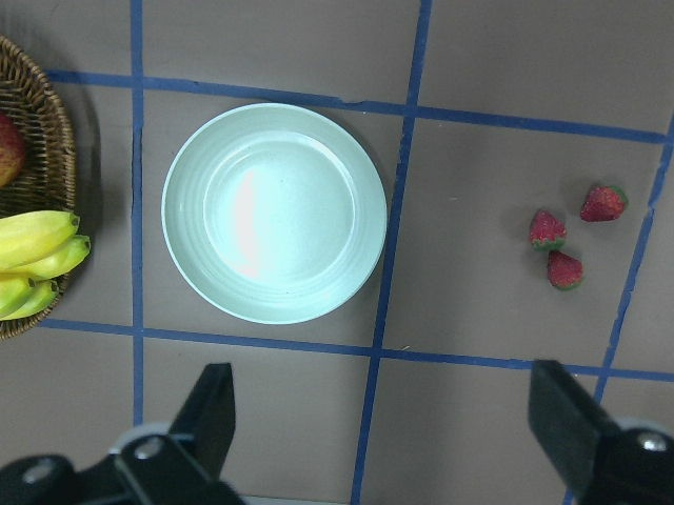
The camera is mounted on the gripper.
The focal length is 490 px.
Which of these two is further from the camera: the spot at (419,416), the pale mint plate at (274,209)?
the spot at (419,416)
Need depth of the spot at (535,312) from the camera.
about 489 mm
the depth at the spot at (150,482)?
about 88 mm
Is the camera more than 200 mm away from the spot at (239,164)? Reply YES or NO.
YES
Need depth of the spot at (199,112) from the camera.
about 427 mm
